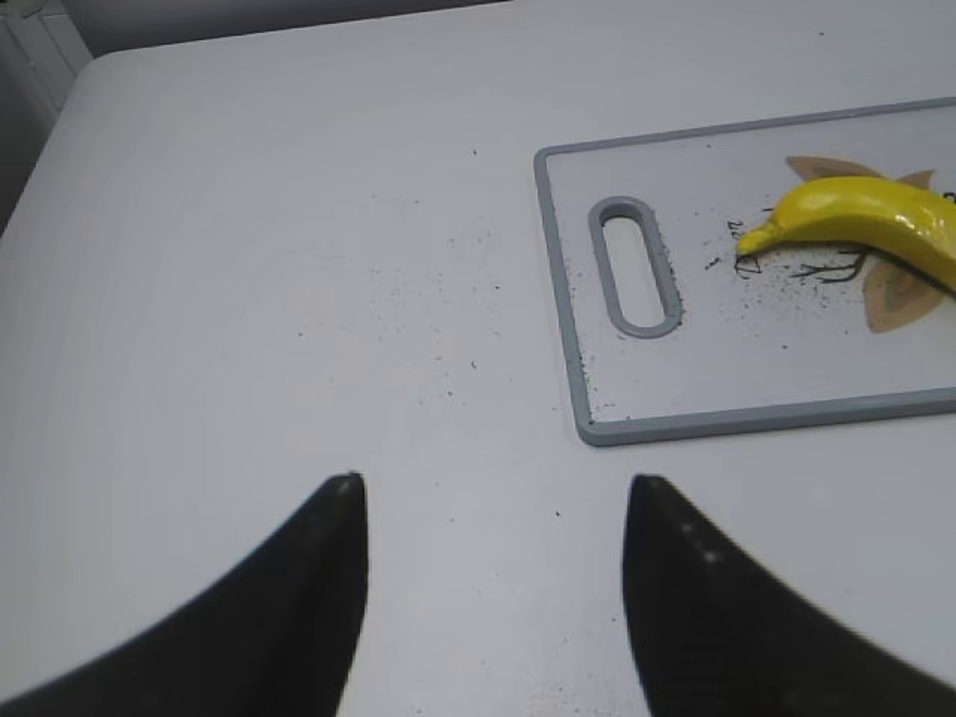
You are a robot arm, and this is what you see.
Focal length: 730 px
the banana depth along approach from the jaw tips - 11.5 inches
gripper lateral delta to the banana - right by 8.6 inches
